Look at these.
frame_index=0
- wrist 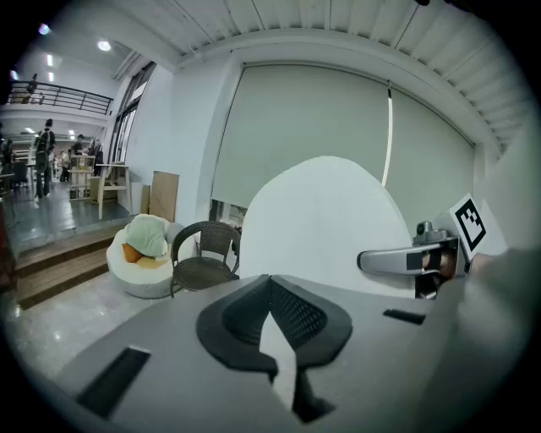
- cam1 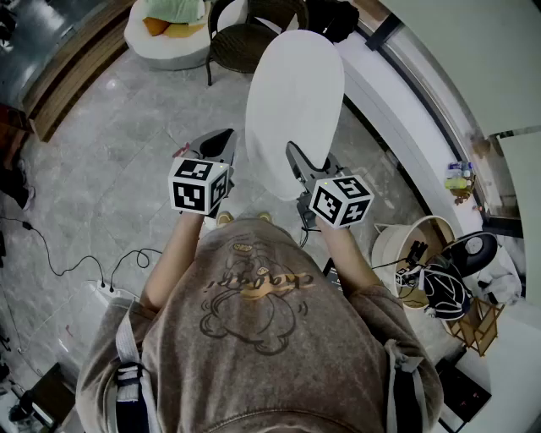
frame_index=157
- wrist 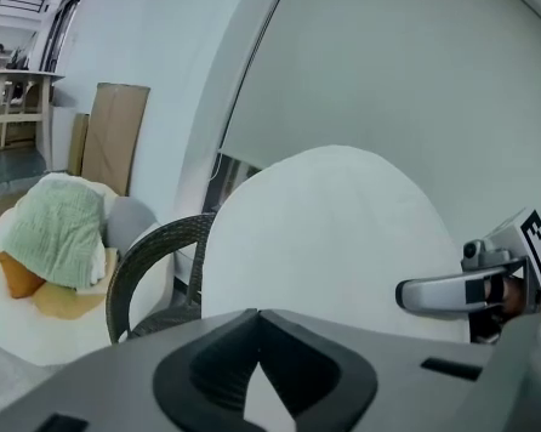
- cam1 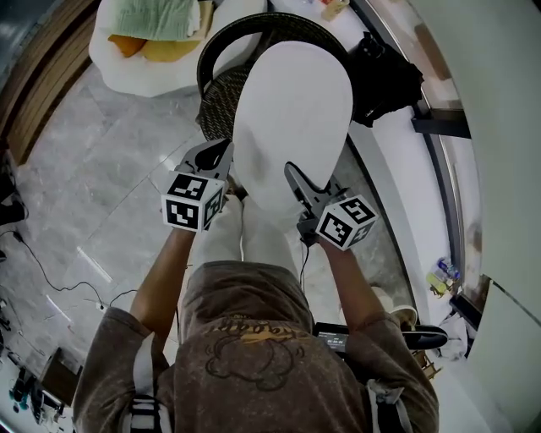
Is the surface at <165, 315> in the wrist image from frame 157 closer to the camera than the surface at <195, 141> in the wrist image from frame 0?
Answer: Yes.
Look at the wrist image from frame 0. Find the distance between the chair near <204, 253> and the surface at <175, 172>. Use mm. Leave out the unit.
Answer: 1064
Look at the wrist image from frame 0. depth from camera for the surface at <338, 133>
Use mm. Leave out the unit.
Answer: 1036
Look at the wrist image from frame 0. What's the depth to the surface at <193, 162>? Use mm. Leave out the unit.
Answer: 1213
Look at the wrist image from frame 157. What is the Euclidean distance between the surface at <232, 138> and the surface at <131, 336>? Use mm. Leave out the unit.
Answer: 875
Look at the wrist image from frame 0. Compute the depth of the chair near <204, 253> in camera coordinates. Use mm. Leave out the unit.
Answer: 1070
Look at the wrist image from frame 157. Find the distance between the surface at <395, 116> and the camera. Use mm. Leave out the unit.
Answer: 631
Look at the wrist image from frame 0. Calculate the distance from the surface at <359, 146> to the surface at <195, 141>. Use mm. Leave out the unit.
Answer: 1704
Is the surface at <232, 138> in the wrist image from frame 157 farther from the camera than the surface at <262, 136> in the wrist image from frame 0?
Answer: No.
